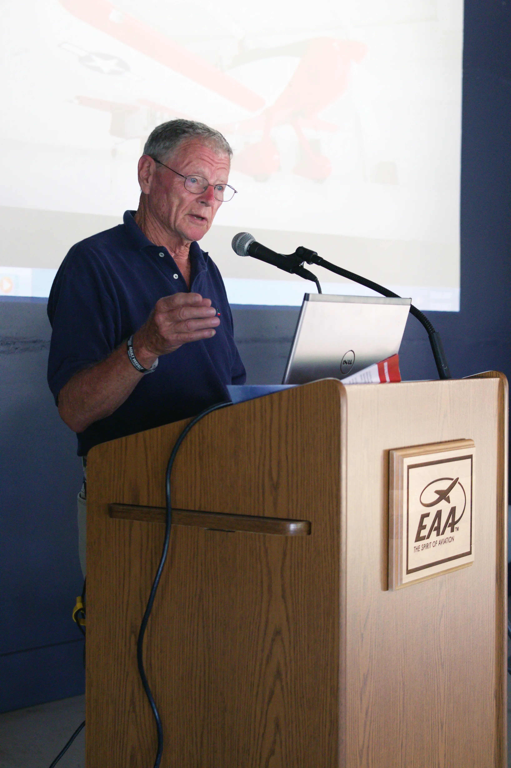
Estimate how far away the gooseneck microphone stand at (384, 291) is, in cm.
293.1
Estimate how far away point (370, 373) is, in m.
2.703
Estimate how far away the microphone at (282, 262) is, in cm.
293.0
